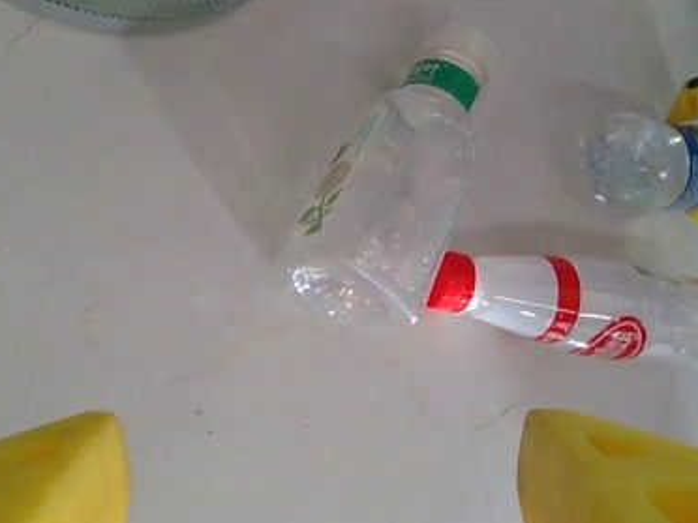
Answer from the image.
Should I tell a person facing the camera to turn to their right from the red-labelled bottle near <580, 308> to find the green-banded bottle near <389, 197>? Yes.
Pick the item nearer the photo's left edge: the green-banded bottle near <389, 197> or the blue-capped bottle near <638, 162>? The green-banded bottle.
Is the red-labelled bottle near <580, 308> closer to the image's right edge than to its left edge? Yes.
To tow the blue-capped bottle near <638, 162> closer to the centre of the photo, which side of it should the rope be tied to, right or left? Left.
